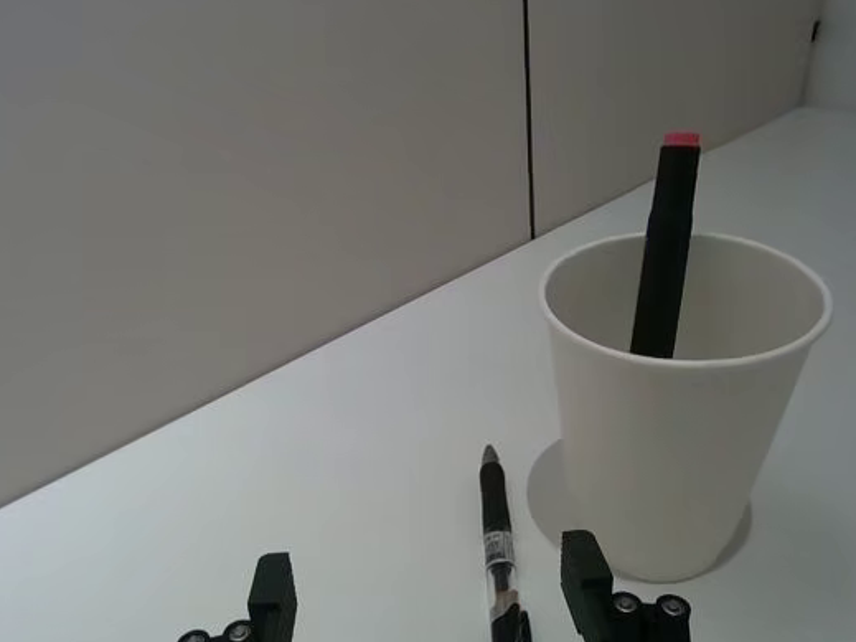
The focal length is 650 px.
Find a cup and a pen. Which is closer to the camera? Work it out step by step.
Cup: pixel (668, 436), depth ≈ 19.9 cm
Pen: pixel (510, 626), depth ≈ 23.4 cm
Compare the depths: 19.9 < 23.4
Closer to the camera: cup
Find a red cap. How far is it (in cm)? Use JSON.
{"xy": [675, 139], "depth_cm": 22.6}
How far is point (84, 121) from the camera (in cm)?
29.9
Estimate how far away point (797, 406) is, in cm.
31.7
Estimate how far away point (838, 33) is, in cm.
63.9
